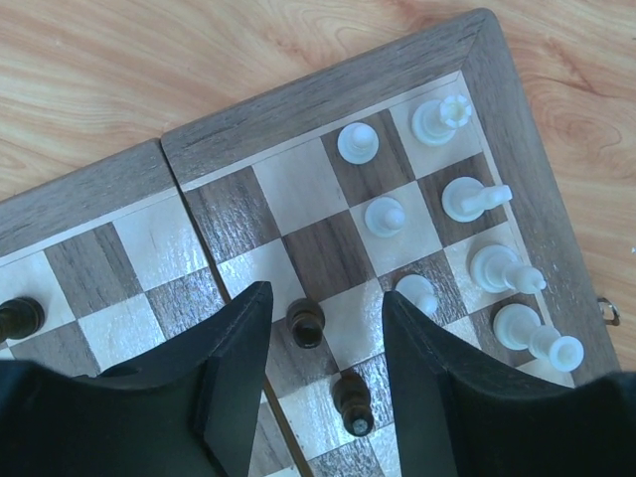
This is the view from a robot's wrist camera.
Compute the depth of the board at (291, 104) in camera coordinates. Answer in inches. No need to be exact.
About 7in.

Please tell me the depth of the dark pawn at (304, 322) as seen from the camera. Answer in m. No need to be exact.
Roughly 0.15m from the viewpoint.

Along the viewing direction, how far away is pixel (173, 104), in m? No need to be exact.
Approximately 0.19m.

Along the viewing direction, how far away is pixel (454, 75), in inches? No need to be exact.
Pixel (454, 75) sits about 7in away.

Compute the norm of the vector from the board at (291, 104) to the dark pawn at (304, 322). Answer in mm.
Approximately 84mm.

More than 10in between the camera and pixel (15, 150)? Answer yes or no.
No.

